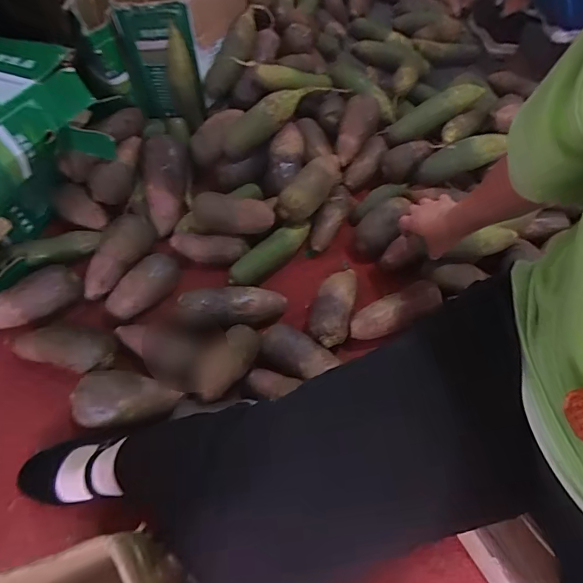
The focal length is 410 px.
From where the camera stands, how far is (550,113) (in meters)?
0.296

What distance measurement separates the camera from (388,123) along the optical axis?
900 mm

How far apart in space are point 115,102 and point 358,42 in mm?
716

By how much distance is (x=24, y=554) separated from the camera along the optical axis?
0.553 m

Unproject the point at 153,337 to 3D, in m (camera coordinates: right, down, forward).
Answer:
(-0.223, 0.074, 0.659)

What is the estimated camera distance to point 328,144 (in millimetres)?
883

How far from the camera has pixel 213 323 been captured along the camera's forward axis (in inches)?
27.77

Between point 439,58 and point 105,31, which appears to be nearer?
point 105,31

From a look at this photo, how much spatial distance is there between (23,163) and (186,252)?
28.7 centimetres

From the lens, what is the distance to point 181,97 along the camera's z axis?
862 millimetres

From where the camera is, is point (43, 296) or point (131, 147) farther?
point (131, 147)

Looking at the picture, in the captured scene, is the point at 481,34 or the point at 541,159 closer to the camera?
the point at 541,159

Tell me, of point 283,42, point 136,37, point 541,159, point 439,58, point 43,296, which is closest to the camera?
point 541,159

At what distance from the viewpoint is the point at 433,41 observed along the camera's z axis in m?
1.126

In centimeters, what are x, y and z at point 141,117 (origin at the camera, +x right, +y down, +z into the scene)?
(-31.4, -36.4, 85.9)

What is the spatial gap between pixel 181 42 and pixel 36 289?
1.767ft

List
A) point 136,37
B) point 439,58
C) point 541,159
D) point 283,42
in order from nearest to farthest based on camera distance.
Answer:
point 541,159 → point 136,37 → point 283,42 → point 439,58

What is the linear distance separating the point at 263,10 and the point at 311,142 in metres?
0.325

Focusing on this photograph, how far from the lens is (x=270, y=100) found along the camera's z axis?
79.8 centimetres

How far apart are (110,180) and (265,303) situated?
38.2 cm

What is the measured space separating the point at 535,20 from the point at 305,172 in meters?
0.946

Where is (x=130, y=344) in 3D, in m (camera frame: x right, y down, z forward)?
(-0.262, 0.087, 0.669)

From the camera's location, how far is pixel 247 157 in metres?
0.826
